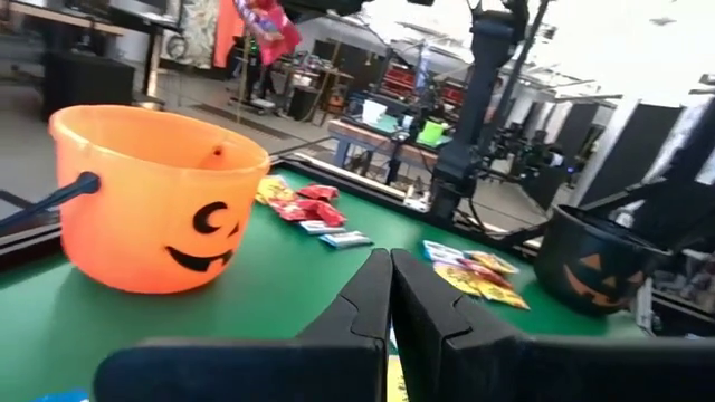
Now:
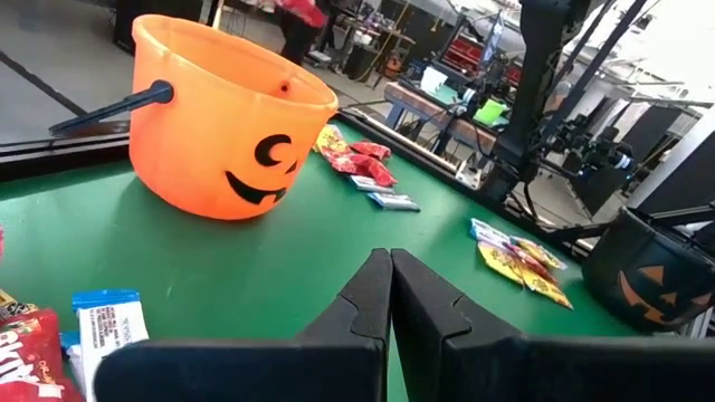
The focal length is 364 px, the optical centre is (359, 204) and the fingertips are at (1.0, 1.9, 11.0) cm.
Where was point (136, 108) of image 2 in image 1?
[64, 202]
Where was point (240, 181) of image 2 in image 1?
[183, 253]
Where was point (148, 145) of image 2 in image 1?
[81, 235]
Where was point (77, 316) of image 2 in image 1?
out of view
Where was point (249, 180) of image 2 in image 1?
[192, 250]
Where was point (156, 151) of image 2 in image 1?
[92, 239]
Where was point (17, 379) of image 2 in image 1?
out of view
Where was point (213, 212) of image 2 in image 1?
[162, 287]
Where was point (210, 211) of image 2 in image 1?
[158, 287]
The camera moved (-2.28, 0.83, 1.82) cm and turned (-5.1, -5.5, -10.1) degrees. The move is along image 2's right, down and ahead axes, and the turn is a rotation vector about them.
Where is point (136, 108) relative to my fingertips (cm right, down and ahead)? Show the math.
Match in image 1: (64, 202)
Lens distortion: small
With the camera's turn undone = (64, 202) rotated by (5.1, 5.5, 10.1) degrees = (122, 125)
Parallax in y = 125 − 108 = 17 px
Pixels from centre = 125 − 204 = -79 px
Depth = (focal length × move down − pixels from centre × move ahead) ÷ parallax = (364 × 0.83 − (-79) × 1.82) ÷ 17 = (302.12 − (-143.78)) ÷ 17 = 445.9 ÷ 17 = 26.2 cm
Right of the camera ≈ -16.3 cm
Down from the camera ≈ -7.0 cm
Offset = (right, down, depth) − fingertips = (-16.3, -7.0, 26.2) − (1.0, 1.9, 11.0) = (-17.3, -8.9, 15.2) cm
Would closing now pinch that exact spot? no
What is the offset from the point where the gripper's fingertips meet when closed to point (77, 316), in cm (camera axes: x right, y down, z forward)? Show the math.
Match in image 1: out of view, so can't triangulate
Depth by eye ≈ 19.9 cm
Right of the camera ≈ -15.7 cm
Down from the camera ≈ 6.2 cm
Offset = (right, down, depth) − fingertips = (-15.7, 6.2, 19.9) − (1.0, 1.9, 11.0) = (-16.7, 4.3, 8.9) cm
Would closing now pinch that exact spot? no
